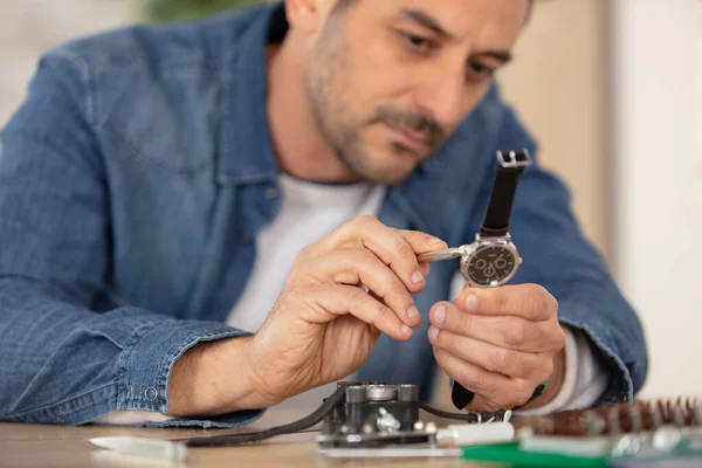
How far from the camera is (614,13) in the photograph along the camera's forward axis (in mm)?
3471

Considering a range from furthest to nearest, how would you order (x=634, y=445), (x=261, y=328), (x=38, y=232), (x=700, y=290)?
(x=700, y=290) → (x=38, y=232) → (x=261, y=328) → (x=634, y=445)

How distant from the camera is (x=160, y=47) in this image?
176 cm

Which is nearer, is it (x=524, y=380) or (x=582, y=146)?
(x=524, y=380)

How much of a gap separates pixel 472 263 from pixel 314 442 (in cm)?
24

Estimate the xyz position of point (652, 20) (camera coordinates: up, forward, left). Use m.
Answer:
(0.83, 3.40, -1.18)

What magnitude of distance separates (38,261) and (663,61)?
2734 mm

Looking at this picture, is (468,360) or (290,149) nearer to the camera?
(468,360)

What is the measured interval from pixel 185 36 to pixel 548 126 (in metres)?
2.12

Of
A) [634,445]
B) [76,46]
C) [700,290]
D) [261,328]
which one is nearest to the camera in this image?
[634,445]

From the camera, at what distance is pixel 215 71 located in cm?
177

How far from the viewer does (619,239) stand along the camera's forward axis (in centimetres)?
346

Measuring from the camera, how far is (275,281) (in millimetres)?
1667

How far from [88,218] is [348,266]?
0.67m

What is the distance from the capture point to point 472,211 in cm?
183

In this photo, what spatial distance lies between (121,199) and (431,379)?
72 centimetres

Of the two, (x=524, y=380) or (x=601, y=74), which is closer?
(x=524, y=380)

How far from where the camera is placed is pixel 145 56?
1.72 m

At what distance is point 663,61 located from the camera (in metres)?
3.38

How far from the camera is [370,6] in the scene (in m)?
1.55

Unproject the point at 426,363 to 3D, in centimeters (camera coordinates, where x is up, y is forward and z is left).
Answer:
(-25, 170, -15)

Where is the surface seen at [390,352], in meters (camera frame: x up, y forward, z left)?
(-0.22, 1.64, -0.07)

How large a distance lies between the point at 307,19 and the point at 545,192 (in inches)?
23.5
